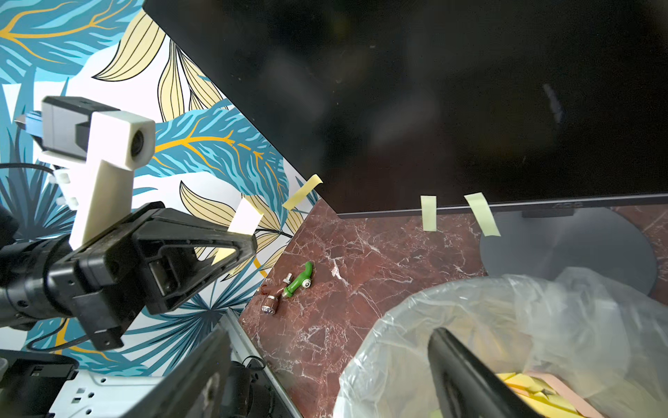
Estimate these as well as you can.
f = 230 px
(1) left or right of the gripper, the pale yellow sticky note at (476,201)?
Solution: right
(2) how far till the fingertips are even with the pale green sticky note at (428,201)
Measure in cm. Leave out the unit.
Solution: 23.1
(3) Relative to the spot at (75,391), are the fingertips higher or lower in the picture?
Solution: higher
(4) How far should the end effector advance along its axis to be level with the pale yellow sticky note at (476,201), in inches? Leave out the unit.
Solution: 8.1
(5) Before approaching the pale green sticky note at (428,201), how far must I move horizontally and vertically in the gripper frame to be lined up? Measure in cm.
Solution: right 13.5 and down 5.2
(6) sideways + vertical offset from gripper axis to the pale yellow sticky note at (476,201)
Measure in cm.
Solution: right 18.5 and down 4.0
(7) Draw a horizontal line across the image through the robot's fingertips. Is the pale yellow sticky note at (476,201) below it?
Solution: no
